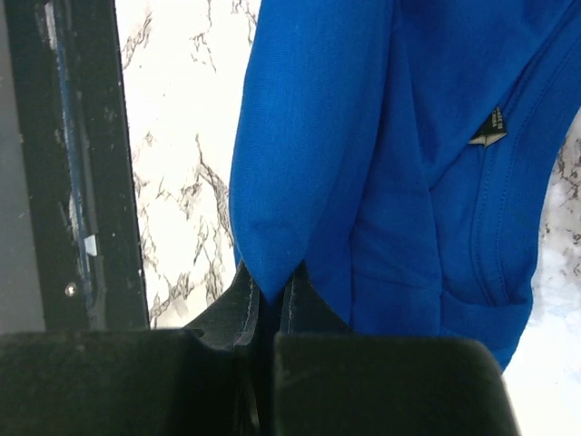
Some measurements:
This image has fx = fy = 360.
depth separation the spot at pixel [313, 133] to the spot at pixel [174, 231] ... 13.0 cm
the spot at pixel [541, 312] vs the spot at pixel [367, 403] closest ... The spot at pixel [367, 403]
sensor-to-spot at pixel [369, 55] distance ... 13.6 cm
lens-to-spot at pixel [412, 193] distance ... 16.4 cm
